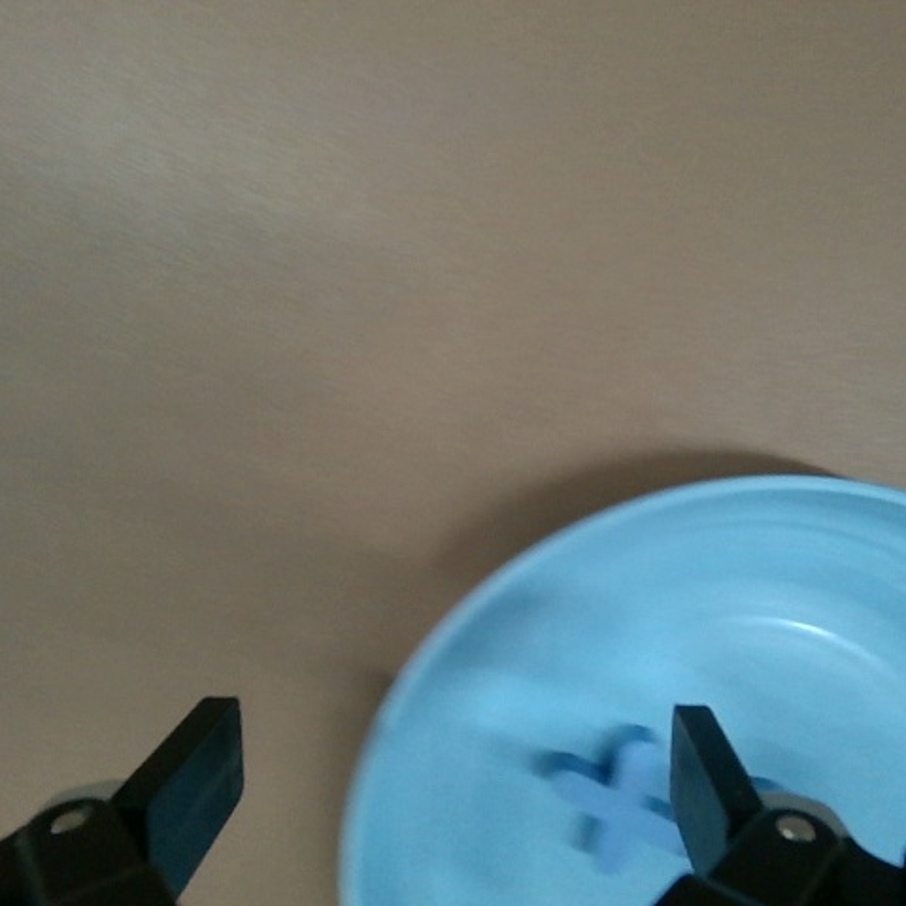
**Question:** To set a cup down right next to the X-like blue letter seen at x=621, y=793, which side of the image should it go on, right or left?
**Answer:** right

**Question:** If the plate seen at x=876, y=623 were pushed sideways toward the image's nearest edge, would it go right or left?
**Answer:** right

